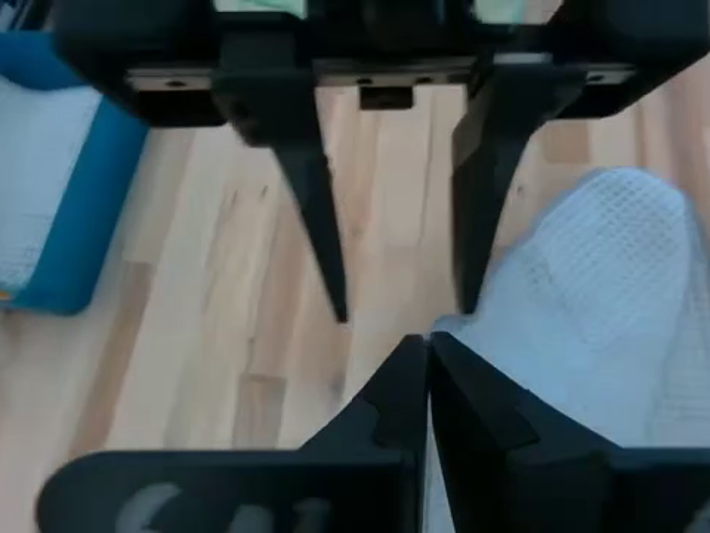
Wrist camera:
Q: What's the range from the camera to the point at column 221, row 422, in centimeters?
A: Looks like 35.4 centimeters.
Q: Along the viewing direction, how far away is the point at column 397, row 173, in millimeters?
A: Roughly 408 millimeters from the viewpoint.
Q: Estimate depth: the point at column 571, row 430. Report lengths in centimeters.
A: 6.1 centimeters, roughly.
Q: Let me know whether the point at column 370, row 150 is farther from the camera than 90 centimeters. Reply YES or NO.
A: NO
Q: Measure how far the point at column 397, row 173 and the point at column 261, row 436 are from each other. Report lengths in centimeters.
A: I'd say 23.4 centimeters.
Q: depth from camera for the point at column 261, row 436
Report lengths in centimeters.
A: Roughly 34.5 centimeters.
